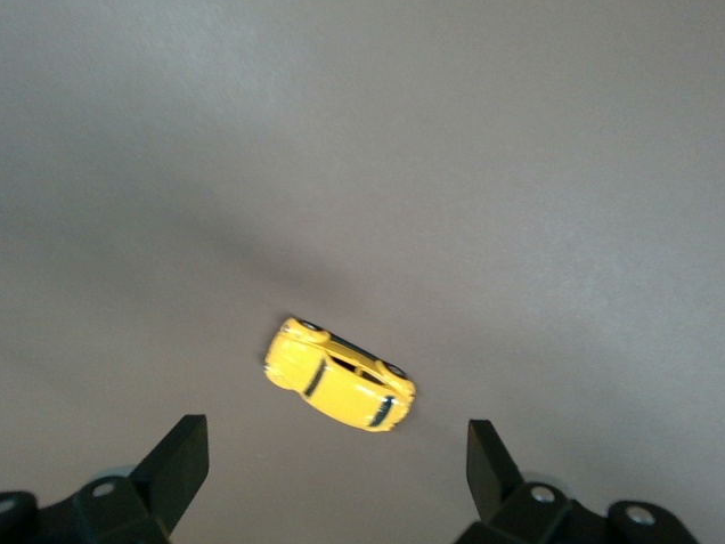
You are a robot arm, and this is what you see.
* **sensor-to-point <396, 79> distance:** 0.29 m.
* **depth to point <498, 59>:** 0.28 m.
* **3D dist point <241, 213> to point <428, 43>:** 0.17 m.
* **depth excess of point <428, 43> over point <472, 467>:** 0.14 m.
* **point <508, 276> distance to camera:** 0.30 m.
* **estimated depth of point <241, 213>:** 0.31 m.
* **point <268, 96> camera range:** 0.29 m.
